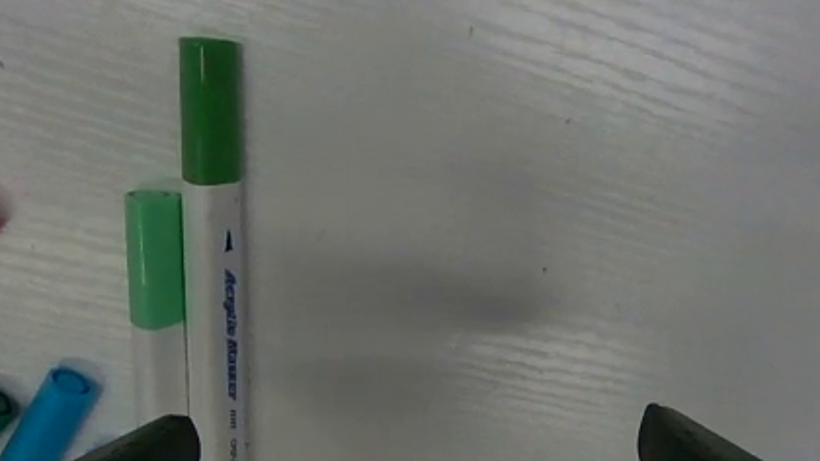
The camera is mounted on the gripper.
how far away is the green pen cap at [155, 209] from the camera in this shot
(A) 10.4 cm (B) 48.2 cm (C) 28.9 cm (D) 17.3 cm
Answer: (D)
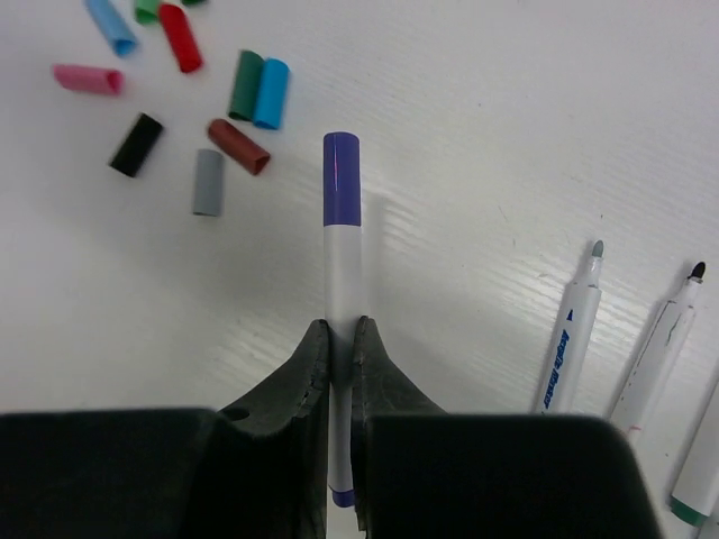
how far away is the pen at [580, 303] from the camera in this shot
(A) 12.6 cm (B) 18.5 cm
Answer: (B)
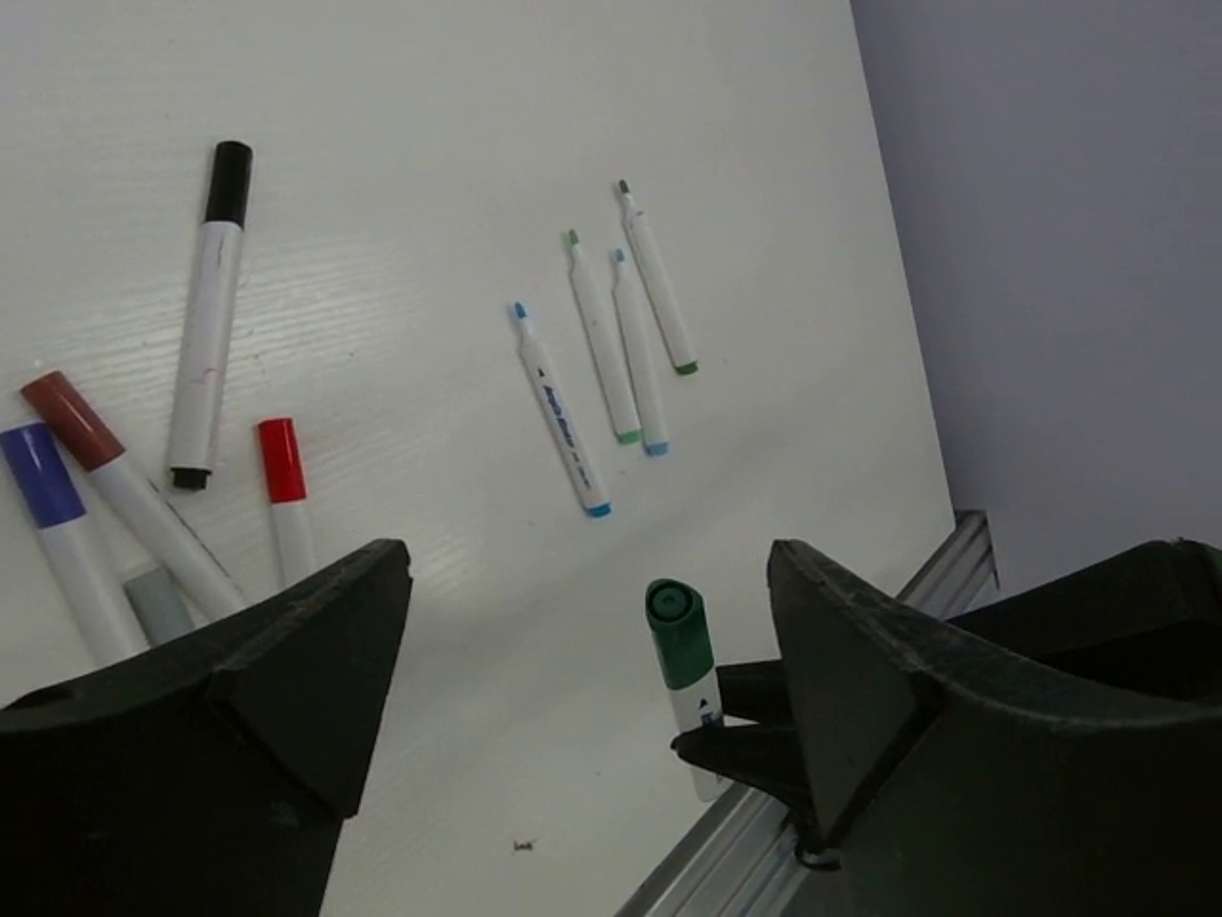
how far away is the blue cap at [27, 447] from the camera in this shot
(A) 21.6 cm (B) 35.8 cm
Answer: (A)
